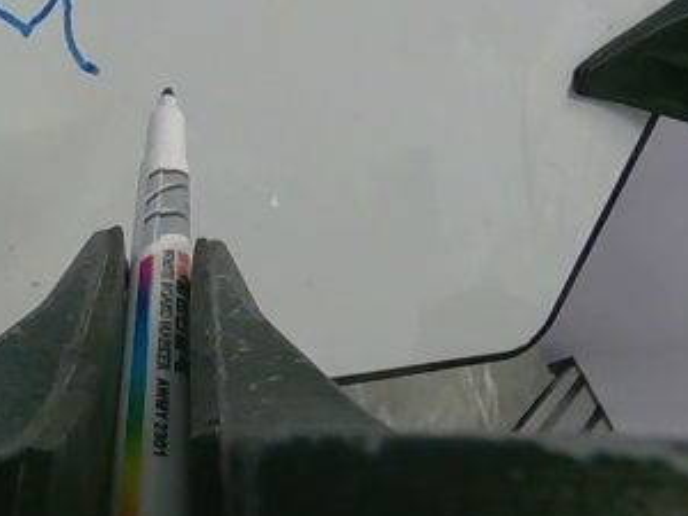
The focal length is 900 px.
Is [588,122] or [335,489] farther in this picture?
[588,122]

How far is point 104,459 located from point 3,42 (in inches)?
6.64

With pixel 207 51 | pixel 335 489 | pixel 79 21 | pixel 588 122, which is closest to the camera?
pixel 335 489

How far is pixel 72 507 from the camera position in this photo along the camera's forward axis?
7.6 centimetres

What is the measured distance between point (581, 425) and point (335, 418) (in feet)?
2.477

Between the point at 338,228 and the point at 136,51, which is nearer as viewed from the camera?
the point at 136,51

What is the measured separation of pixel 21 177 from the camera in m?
0.256

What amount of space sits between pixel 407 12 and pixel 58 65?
0.126 metres

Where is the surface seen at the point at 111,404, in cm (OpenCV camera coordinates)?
(-2.7, 1.7, 10.6)

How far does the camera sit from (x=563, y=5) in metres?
0.354

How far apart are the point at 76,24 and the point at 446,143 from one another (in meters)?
0.166

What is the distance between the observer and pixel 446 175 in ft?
1.213

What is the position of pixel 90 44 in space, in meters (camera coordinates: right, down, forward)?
(-0.072, -0.061, 0.245)

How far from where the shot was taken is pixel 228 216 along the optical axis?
312 millimetres

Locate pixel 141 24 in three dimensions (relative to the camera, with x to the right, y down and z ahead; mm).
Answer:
(-59, -68, 251)

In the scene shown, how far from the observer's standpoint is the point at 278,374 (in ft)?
0.301

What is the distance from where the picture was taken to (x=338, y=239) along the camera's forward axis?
1.155 feet

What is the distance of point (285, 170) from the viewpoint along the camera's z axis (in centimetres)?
31.6

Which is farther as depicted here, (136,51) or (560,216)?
(560,216)

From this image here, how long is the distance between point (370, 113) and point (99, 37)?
4.44 inches

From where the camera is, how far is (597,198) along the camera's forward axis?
0.444 meters

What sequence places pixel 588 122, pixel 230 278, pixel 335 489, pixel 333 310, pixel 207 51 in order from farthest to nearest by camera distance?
pixel 588 122, pixel 333 310, pixel 207 51, pixel 230 278, pixel 335 489
